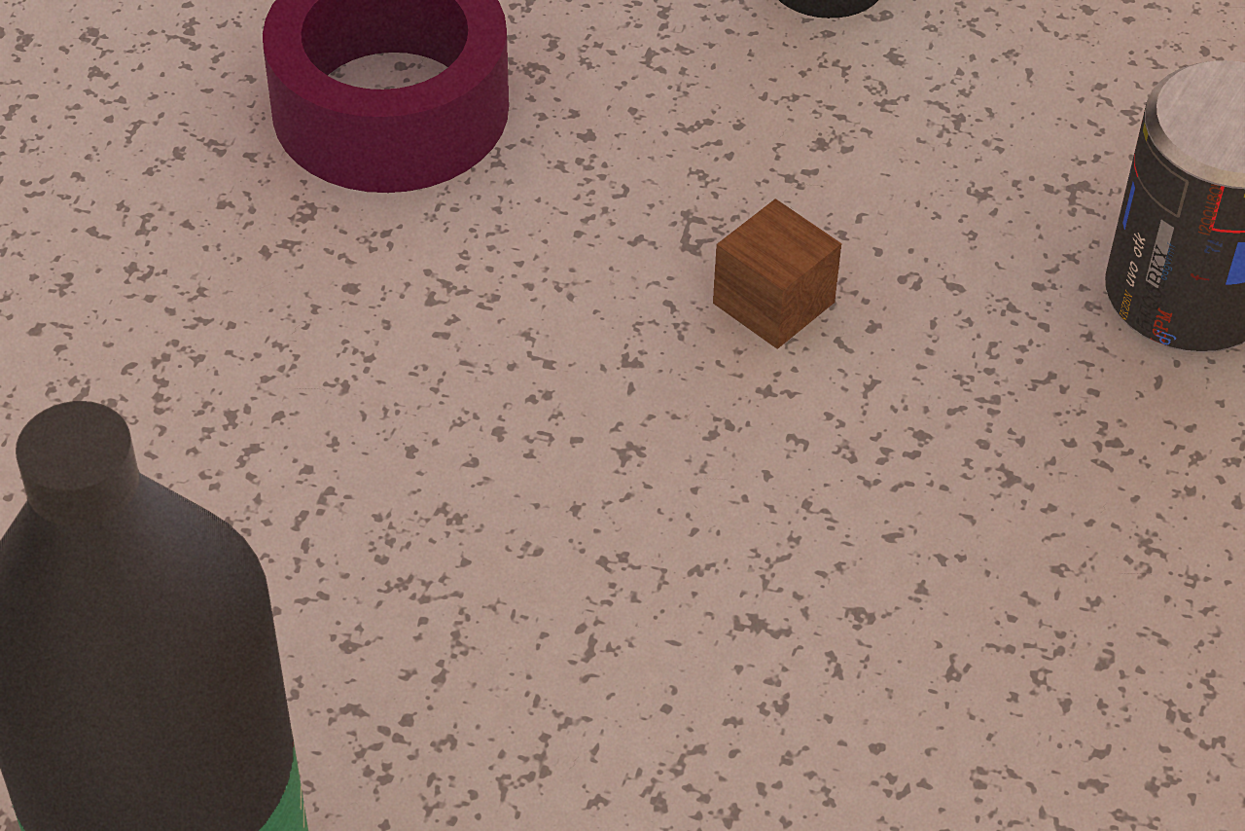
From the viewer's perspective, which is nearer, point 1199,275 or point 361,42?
point 1199,275

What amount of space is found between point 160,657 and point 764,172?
54.1 centimetres

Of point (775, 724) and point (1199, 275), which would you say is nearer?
point (775, 724)

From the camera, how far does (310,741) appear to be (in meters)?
0.969

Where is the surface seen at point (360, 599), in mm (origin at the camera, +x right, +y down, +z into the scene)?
(-105, 74, 1011)

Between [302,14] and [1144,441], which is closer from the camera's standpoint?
[1144,441]

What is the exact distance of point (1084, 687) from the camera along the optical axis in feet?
3.247

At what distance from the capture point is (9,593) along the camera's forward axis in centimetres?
69.0

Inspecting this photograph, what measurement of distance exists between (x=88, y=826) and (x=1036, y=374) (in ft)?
1.668

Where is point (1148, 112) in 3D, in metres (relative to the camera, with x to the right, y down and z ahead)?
(0.216, -0.125, 1.040)

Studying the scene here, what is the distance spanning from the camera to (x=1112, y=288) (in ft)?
3.630

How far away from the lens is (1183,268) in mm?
1058

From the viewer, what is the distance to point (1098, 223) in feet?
3.766

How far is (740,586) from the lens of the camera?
40.08 inches

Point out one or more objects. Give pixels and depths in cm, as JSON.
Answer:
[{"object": "cube", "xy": [776, 272], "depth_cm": 107.4}]

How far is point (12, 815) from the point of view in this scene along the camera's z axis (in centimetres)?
94.7

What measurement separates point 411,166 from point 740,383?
0.186m

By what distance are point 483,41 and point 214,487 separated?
0.815ft
